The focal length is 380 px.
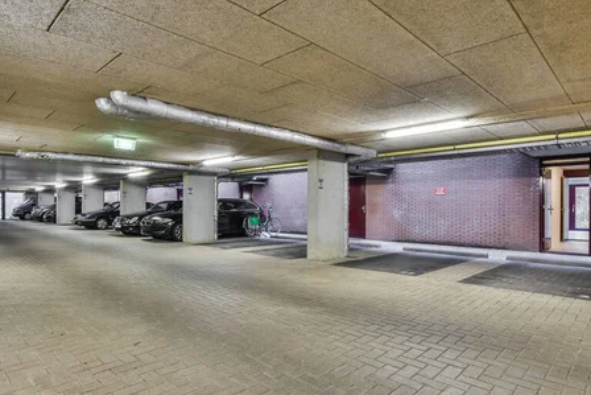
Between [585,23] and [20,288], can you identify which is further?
[20,288]

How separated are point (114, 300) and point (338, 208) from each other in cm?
603

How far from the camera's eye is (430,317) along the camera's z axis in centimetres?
465

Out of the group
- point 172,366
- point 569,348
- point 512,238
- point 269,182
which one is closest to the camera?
point 172,366

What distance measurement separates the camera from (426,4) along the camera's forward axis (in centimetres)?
280

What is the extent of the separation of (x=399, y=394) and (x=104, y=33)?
12.3ft

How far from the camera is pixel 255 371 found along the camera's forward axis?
3049 millimetres

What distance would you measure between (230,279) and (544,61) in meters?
5.45

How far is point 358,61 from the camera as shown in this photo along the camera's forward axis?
3893 millimetres

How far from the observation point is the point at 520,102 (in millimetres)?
5516

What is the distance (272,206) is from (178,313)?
13905 mm

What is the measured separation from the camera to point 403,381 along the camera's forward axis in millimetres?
2997

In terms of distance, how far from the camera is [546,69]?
4.18 m

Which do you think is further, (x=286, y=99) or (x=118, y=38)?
(x=286, y=99)

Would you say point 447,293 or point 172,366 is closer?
point 172,366

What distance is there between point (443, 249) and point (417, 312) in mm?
6619

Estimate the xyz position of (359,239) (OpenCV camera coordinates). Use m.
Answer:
(2.38, 1.58, 14.34)

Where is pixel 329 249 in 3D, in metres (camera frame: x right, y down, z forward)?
(0.82, 1.27, 9.44)

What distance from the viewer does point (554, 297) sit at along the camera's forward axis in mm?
5743

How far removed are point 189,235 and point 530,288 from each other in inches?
398

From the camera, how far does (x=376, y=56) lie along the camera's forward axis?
3.76 m

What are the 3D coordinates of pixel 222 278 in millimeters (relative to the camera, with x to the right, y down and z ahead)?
(-1351, 1465, 6834)

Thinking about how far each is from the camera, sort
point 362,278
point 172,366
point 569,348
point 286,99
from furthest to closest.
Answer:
1. point 362,278
2. point 286,99
3. point 569,348
4. point 172,366
